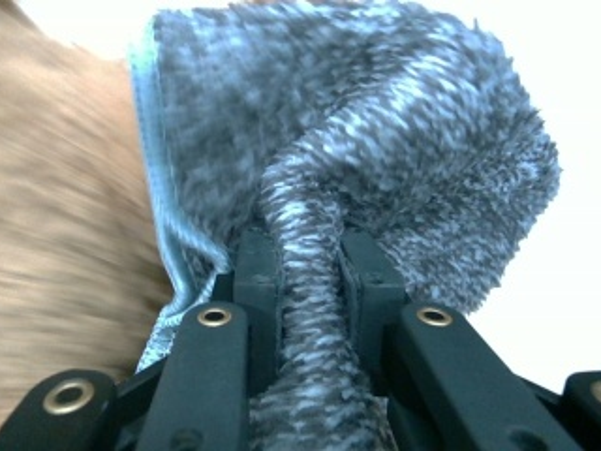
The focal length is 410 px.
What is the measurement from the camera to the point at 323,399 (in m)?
0.07

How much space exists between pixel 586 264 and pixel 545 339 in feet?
0.16

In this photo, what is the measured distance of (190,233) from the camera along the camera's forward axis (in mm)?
98

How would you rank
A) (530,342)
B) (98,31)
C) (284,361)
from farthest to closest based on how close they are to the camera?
(98,31), (530,342), (284,361)

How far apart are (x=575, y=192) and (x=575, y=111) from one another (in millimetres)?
56

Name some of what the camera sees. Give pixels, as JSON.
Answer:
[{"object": "pale blue hem", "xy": [158, 162]}]

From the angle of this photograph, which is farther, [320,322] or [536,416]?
[320,322]

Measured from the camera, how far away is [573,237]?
0.22 metres

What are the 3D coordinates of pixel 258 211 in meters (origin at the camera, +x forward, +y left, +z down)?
(0.101, 0.011, -0.003)

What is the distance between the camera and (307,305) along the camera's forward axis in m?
0.08

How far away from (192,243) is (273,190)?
0.02 meters

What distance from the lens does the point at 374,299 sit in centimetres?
7.7

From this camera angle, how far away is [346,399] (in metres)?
0.07

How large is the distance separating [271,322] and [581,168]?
0.781 ft

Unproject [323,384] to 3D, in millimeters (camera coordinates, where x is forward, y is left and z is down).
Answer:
(75, -4, 29)

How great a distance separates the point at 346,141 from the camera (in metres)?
0.10

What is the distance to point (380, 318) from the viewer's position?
0.08 metres

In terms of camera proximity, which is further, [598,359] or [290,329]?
[598,359]
